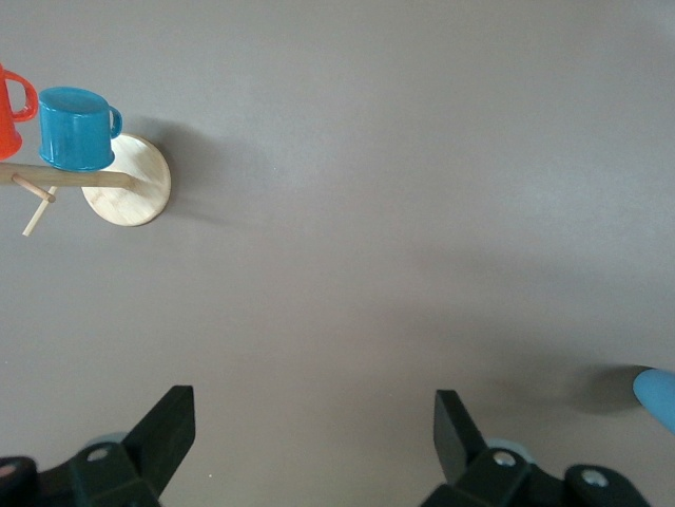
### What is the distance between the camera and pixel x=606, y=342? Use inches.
23.4 in

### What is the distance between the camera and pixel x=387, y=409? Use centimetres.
62.9 cm

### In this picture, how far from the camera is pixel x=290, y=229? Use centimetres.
59.2 cm

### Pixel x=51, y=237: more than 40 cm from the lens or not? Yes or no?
yes

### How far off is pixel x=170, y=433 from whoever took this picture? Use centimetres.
12.9 cm

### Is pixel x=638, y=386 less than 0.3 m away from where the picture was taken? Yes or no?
no

